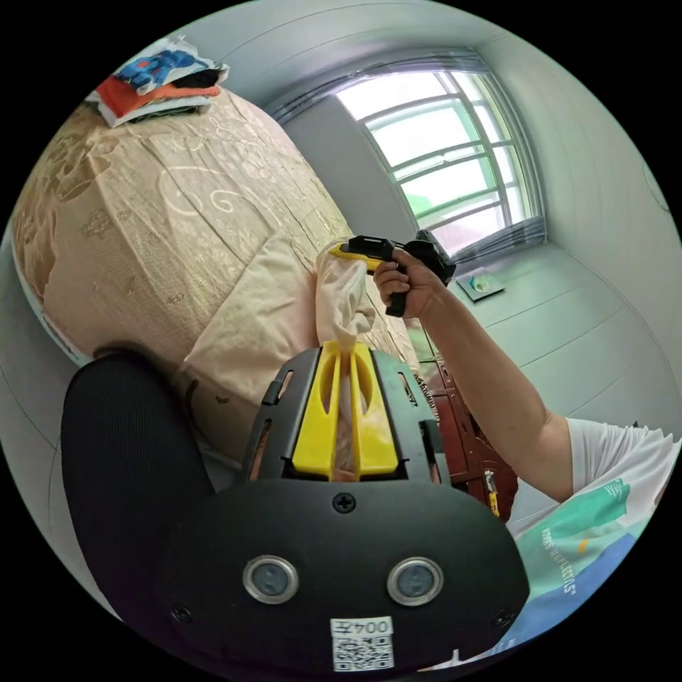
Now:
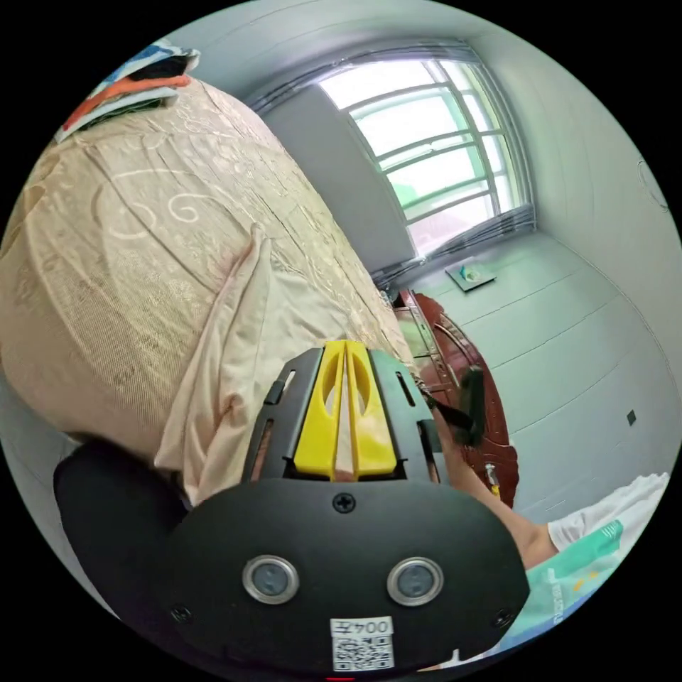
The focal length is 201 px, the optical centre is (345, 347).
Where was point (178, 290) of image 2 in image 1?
[219, 256]
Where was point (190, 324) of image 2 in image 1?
[226, 279]
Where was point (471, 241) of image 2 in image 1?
[482, 252]
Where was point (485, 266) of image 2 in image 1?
[495, 276]
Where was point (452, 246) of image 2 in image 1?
[464, 257]
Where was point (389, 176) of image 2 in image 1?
[403, 186]
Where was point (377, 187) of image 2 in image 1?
[391, 197]
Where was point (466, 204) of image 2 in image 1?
[478, 215]
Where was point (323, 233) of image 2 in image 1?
[337, 237]
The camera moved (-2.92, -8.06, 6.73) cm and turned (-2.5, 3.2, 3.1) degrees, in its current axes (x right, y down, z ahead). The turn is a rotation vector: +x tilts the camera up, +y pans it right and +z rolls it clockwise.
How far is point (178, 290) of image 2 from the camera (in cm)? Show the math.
Same point in image 1: (219, 256)
Lens distortion: too large to triangulate
Estimated depth ≈ 18.7 cm
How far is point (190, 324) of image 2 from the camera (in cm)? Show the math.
Same point in image 1: (226, 279)
Lens distortion: too large to triangulate
Estimated depth ≈ 19.2 cm
